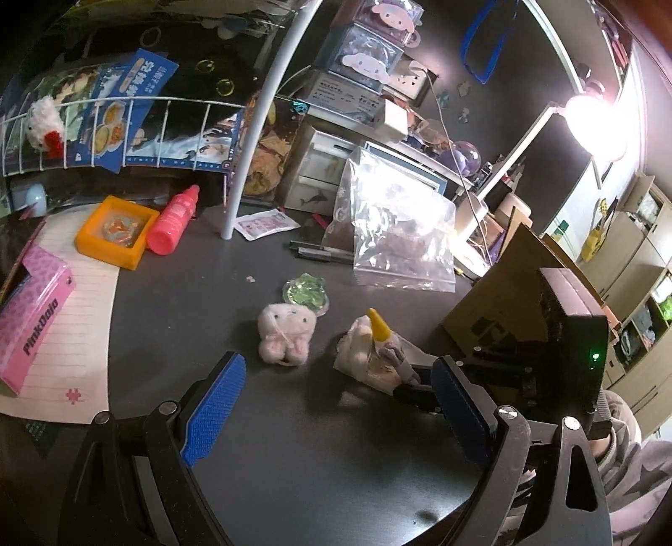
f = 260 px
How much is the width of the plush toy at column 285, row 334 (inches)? about 1.6 inches
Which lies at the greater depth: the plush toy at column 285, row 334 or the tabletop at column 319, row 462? the plush toy
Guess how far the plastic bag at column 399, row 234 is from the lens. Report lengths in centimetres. about 33.8 centimetres
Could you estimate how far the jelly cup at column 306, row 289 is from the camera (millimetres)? about 245 millimetres
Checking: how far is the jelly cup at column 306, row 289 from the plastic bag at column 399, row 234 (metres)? about 0.164 metres
